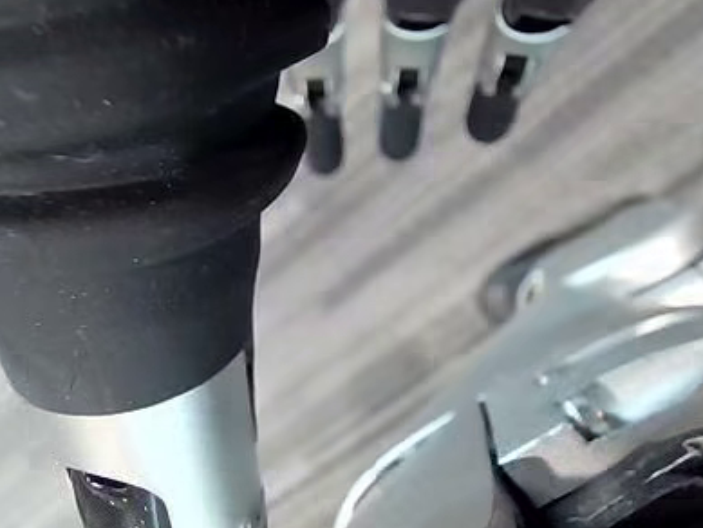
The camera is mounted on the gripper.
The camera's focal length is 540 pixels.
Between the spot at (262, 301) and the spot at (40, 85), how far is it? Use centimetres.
approximately 52.0 cm
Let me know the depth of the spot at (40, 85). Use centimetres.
approximately 4.6 cm
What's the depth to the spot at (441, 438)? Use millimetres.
approximately 176 mm
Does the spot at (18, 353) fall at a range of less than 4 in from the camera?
yep
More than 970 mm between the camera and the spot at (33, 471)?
nope
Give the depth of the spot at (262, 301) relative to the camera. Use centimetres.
approximately 56.0 cm
